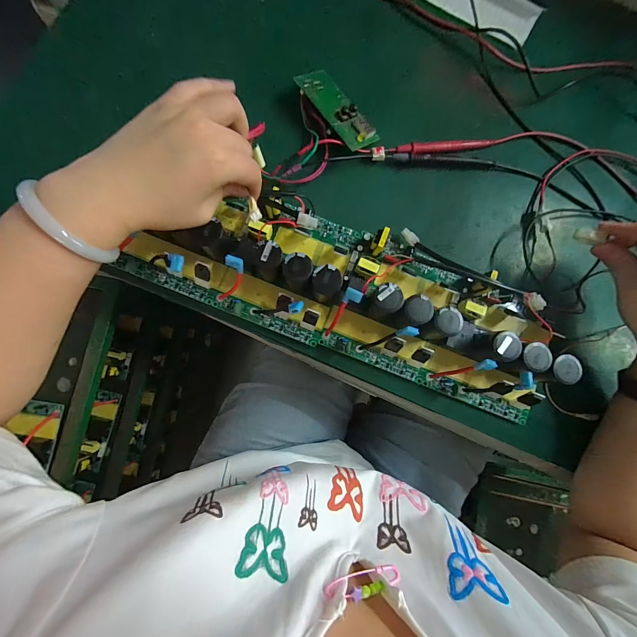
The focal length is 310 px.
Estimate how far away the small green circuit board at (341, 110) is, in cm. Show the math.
Opposite edges: (305, 73), (368, 147)
Actual size ~ 11.0 cm
Size in the image = sqrt((368 - 305)**2 + (147 - 73)**2) = 97 px
Depth = focal length * actual size / size in the image = 310 * 11.0 / 97 = 35.2 cm
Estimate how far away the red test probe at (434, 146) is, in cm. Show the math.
Opposite edges: (386, 150), (494, 143)
Actual size ~ 12.7 cm
Size in the image = sqrt((494 - 386)**2 + (150 - 143)**2) = 108 px
Depth = focal length * actual size / size in the image = 310 * 12.7 / 108 = 36.5 cm
